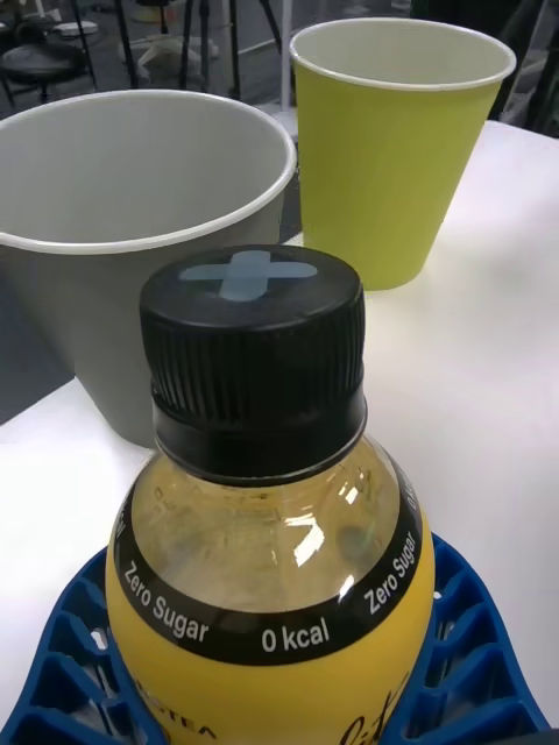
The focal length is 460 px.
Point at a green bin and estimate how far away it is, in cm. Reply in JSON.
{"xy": [391, 162], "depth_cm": 41.8}
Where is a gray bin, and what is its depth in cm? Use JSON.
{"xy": [115, 233], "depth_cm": 40.0}
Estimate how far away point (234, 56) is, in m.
2.39
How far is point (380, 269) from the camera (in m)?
0.53
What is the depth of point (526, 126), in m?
1.54
